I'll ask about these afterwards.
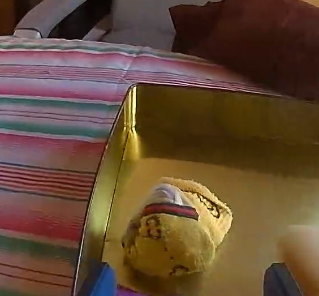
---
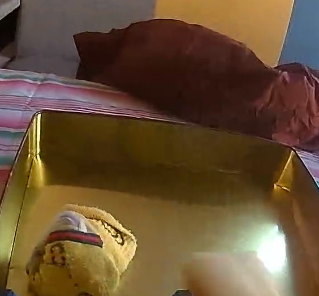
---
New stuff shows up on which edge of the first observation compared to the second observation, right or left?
Left
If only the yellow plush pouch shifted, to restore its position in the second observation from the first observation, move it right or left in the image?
Left
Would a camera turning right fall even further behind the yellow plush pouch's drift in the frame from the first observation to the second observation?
Yes
